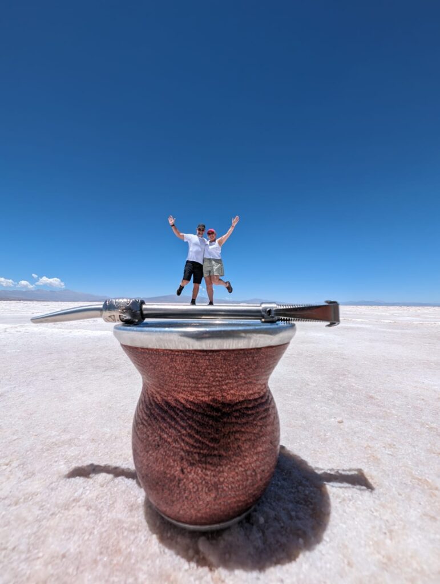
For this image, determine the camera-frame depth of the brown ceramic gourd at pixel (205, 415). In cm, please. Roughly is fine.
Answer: ~16 cm.
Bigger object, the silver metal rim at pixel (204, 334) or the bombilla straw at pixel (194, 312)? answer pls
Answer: The bombilla straw.
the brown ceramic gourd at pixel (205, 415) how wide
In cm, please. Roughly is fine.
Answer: ~7 cm.
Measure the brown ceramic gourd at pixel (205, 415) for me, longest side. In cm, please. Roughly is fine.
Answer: ~11 cm.
